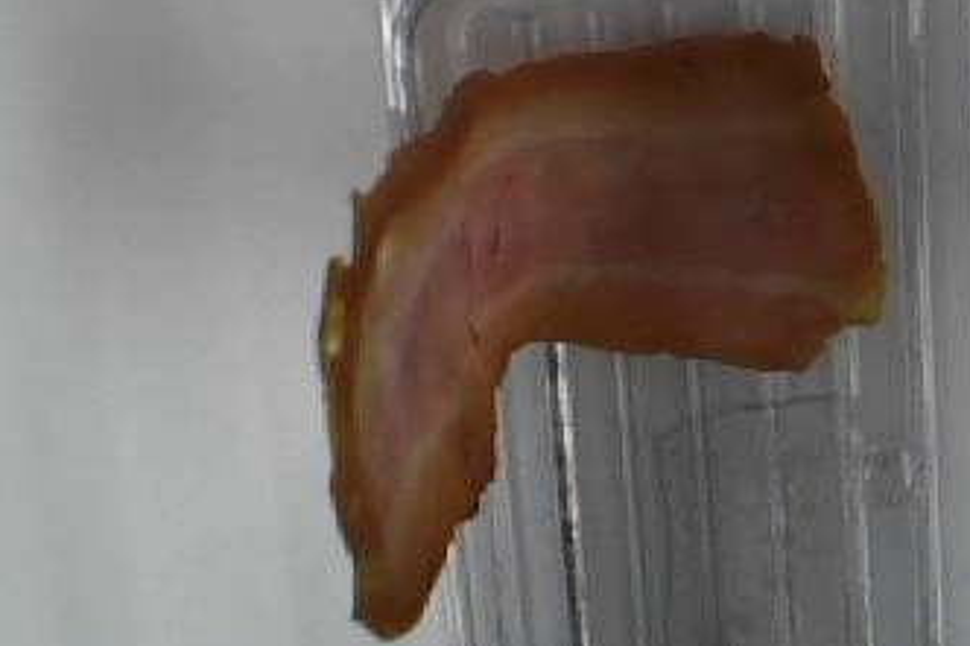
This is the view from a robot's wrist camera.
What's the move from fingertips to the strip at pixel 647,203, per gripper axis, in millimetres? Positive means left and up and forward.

[-26, +1, +96]

